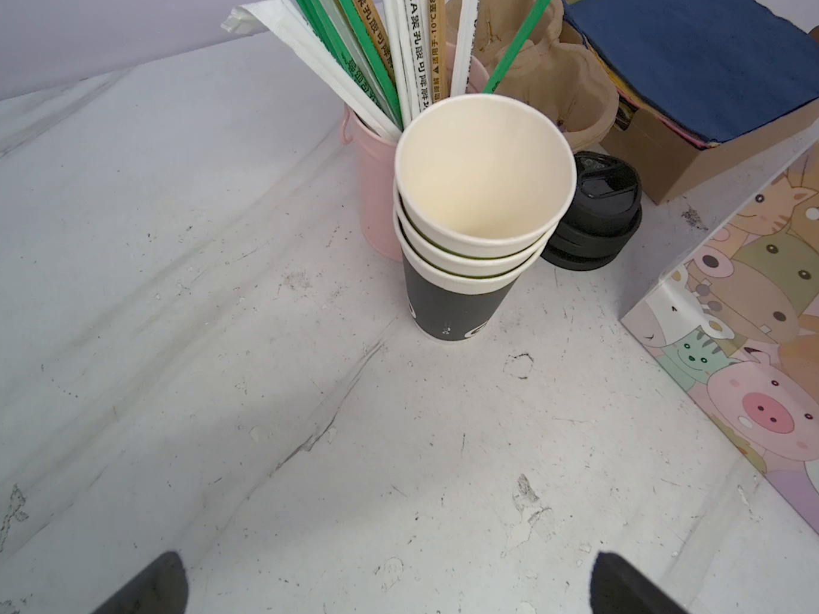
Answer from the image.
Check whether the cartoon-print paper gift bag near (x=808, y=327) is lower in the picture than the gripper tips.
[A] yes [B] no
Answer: B
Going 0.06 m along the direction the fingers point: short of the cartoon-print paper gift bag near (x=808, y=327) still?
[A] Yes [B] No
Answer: A
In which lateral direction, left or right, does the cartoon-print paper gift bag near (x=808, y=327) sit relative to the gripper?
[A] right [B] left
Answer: A
